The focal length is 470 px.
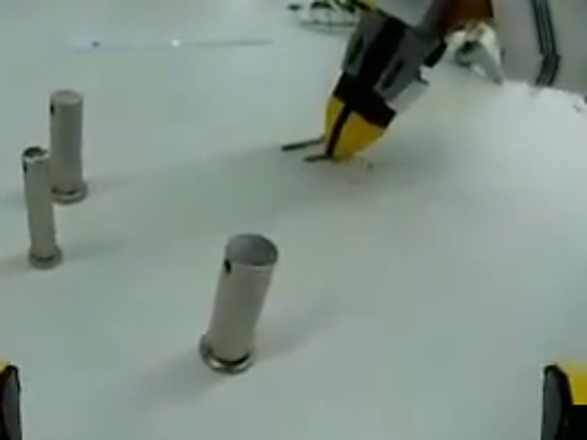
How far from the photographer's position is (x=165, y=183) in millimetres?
299

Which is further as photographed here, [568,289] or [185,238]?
[568,289]

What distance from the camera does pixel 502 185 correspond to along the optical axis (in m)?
0.43

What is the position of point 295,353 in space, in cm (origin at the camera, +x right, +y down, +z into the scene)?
(0.1, 6.4, 21.8)

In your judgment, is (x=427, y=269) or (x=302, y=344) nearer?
(x=302, y=344)

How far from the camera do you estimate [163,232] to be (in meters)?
0.26

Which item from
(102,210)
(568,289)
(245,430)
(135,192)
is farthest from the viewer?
(568,289)

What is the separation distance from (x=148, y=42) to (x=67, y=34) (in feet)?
0.34

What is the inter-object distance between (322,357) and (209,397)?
0.06 m

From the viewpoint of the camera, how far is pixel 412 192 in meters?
0.37

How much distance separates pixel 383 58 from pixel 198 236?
0.20 metres

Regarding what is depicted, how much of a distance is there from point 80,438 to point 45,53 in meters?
0.41

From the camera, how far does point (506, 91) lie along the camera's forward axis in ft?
2.62

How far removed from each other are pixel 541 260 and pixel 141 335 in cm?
30.3

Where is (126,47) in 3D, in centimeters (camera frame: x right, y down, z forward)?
(-19.2, -19.6, 48.3)

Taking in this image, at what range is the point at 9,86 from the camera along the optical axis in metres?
0.35

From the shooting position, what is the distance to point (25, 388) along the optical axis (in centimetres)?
16.0

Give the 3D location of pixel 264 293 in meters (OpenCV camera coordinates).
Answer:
(-0.011, 0.028, 0.177)

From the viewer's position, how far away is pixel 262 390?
0.20m

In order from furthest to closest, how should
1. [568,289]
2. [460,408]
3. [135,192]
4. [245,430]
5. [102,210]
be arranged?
[568,289], [135,192], [102,210], [460,408], [245,430]

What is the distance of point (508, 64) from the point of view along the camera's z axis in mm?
305

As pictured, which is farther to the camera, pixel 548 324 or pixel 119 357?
pixel 548 324

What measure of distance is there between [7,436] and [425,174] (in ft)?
1.26
